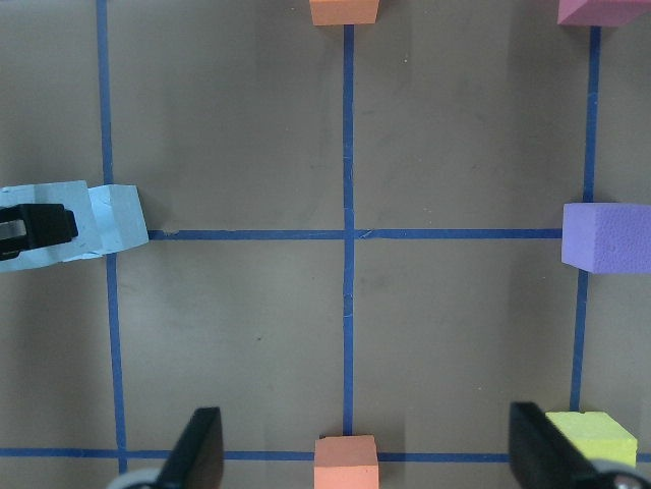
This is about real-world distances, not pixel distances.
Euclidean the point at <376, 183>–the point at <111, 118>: 10.7 inches
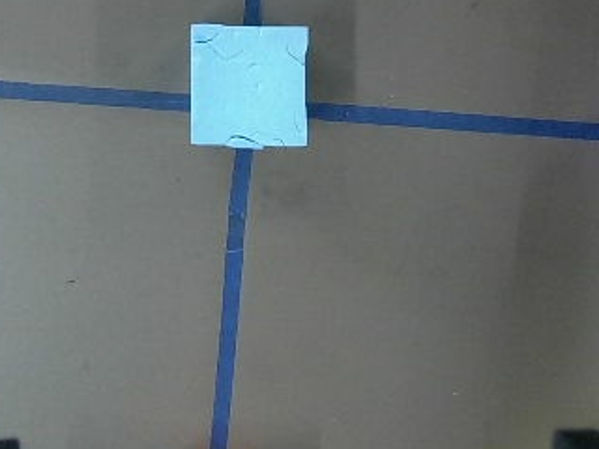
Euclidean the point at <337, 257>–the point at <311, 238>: 0.7 inches
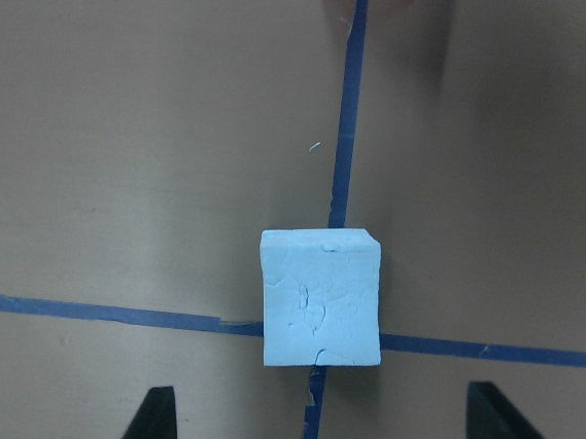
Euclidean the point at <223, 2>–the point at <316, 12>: 2.1 inches
